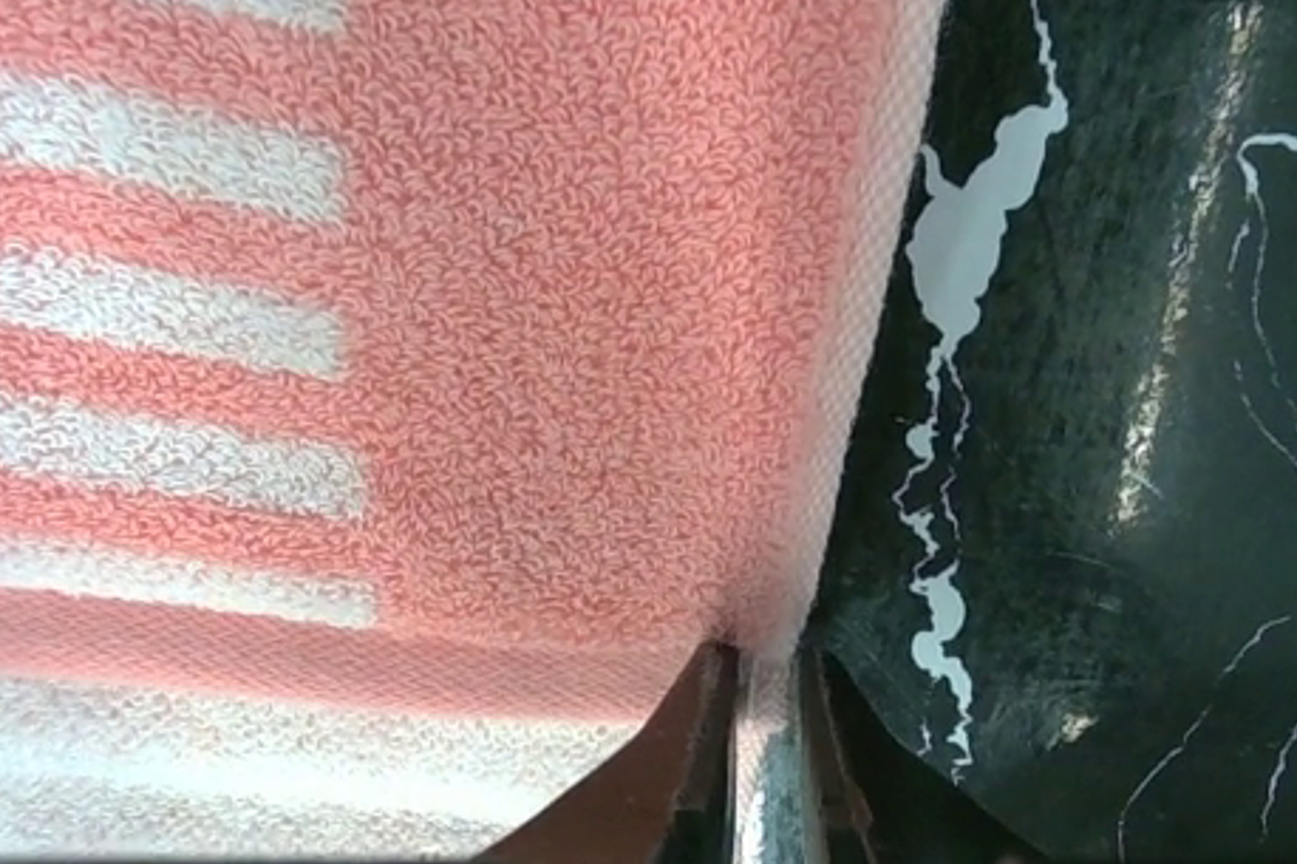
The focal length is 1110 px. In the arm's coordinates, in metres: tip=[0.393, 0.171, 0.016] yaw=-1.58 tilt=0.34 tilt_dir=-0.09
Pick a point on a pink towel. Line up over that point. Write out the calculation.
Pink towel: at (380, 225)
Going straight down, the gripper lands at: (765, 657)
Gap right in the picture ≈ -0.040 m
Gap up in the picture ≈ 0.062 m
Picture right, in the arm's axes = (cos(yaw), sin(yaw)) = (cos(-1.58), sin(-1.58)) = (-0.009, -1.000)
Picture up, in the arm's axes = (-sin(yaw), cos(yaw)) = (1.000, -0.009)
Move = gap right × picture right + gap up × picture up = -0.040 × (-0.009, -1.000) + 0.062 × (1.000, -0.009) = (0.062, 0.039) m
Goal = tip + move = (0.393, 0.171) + (0.062, 0.039) = (0.455, 0.210) m
Distance to move = √(0.062² + 0.039²) = 0.073 m
Lined up already (within 0.02 m)? 0.073 ≥ 0.02, so no
